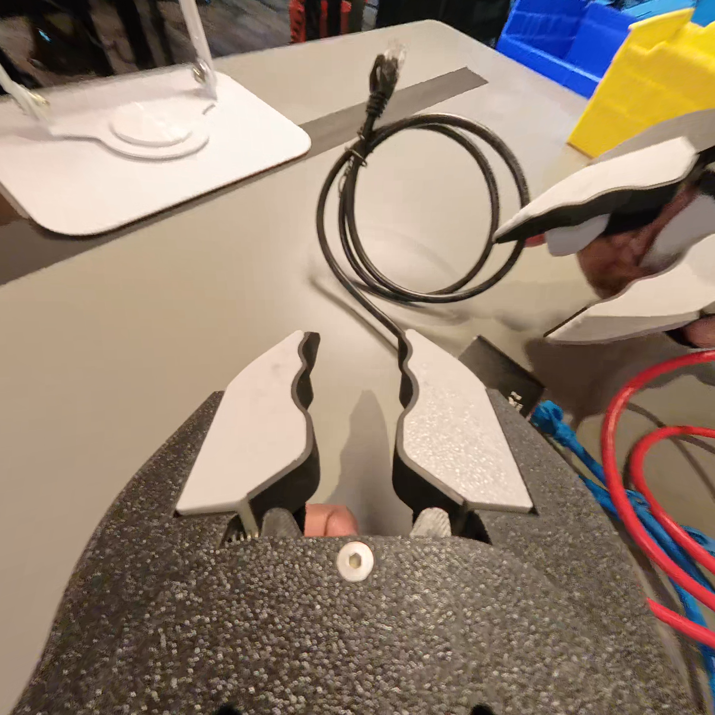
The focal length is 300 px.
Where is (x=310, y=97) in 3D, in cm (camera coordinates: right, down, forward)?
(-5.2, -28.8, 33.3)

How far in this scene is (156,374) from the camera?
165 mm

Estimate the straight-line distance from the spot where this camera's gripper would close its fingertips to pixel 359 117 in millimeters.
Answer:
314

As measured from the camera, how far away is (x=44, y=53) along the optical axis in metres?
1.48

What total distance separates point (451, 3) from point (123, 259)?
229.9cm

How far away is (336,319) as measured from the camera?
0.20m

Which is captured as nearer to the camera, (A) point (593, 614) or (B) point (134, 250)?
(A) point (593, 614)

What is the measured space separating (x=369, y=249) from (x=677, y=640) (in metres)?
0.28

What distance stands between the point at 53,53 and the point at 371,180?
2.36 m

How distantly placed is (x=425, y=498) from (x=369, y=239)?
0.712 ft

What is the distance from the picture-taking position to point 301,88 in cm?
34.0

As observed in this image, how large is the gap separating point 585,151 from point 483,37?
2.00 meters

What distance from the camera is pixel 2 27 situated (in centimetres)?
173.7

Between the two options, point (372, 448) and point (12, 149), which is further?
point (12, 149)

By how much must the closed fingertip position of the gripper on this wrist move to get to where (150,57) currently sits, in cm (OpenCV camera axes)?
(-91.6, -131.7, 118.5)

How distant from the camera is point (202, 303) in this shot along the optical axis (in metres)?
0.19

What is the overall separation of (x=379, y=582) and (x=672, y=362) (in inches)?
8.43

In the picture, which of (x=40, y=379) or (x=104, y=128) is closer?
(x=40, y=379)

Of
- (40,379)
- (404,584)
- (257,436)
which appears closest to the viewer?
(404,584)

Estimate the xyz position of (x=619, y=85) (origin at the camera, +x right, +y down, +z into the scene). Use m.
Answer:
(0.280, -0.291, 0.321)

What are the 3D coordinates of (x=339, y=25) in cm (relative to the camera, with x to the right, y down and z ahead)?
(-11.2, -205.2, 185.7)

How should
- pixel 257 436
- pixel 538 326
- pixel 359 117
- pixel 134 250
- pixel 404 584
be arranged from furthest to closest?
pixel 359 117 → pixel 538 326 → pixel 134 250 → pixel 257 436 → pixel 404 584

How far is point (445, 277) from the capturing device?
9.37 inches

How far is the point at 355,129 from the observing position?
1.042 ft

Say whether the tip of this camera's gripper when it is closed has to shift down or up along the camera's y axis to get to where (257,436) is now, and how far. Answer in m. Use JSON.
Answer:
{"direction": "down", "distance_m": 0.030}

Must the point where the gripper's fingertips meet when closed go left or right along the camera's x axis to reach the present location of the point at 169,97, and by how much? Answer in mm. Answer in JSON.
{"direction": "left", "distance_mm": 170}

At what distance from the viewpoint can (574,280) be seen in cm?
26.2
